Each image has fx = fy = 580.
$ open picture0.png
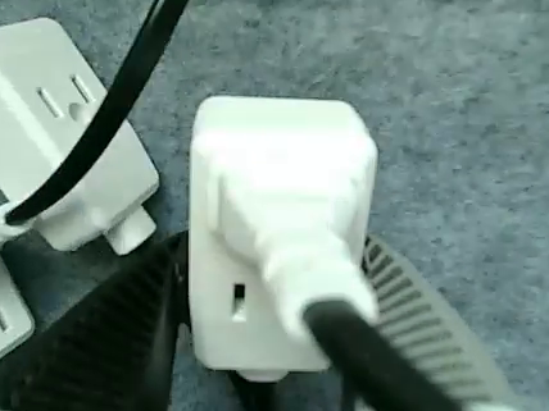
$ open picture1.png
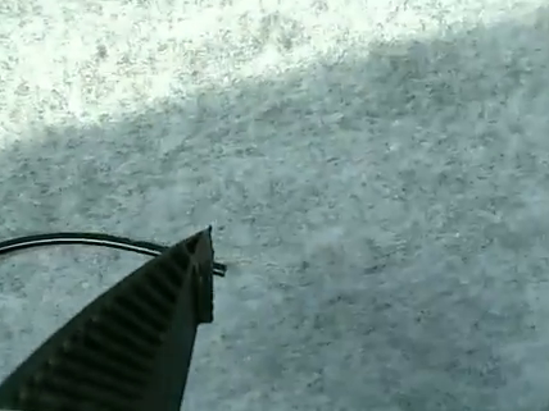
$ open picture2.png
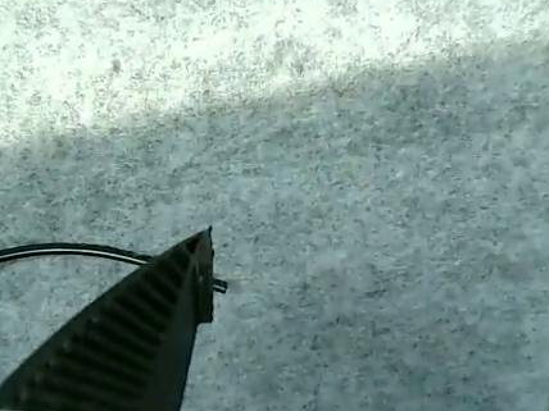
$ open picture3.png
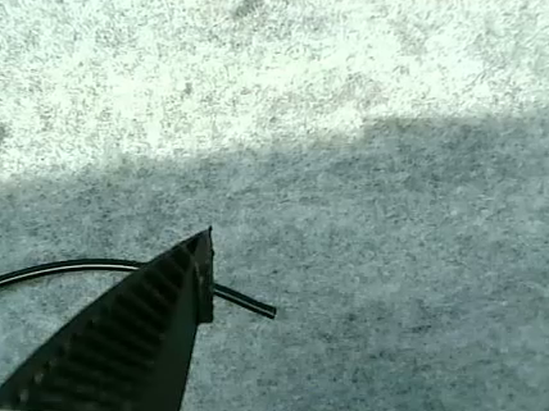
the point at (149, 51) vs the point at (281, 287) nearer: the point at (149, 51)
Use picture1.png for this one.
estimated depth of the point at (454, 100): 16.8 centimetres
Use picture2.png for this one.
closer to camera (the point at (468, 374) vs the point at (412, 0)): the point at (412, 0)
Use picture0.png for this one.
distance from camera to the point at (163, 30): 9.5 centimetres
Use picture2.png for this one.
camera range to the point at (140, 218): 18.4 centimetres
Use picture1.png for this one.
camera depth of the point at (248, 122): 17.0 centimetres
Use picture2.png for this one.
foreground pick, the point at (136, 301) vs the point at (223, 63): the point at (136, 301)
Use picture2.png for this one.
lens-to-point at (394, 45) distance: 16.0 centimetres
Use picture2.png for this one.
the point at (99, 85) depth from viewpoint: 16.3 centimetres
